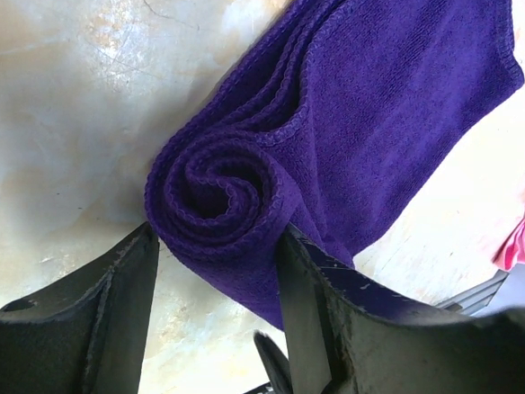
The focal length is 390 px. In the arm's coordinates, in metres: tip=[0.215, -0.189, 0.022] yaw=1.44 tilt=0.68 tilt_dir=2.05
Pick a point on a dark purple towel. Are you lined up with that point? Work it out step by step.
Dark purple towel: at (380, 67)
Going straight down, the gripper lands at: (214, 231)
Error right in the image ≈ 0.087 m
Error up in the image ≈ 0.051 m
Image right, in the arm's axes = (cos(yaw), sin(yaw)) = (cos(1.44), sin(1.44)) = (0.130, 0.991)
Image up, in the arm's axes = (-sin(yaw), cos(yaw)) = (-0.991, 0.130)
Move = error right * image right + error up * image up = 0.087 * (0.130, 0.991) + 0.051 * (-0.991, 0.130) = (-0.039, 0.093) m
Goal = tip + move = (0.215, -0.189) + (-0.039, 0.093) = (0.176, -0.096) m
Distance to move = sqrt((-0.039)^2 + 0.093^2) = 0.101 m
Lined up (within 0.02 m)? 0.101 >= 0.02, so no
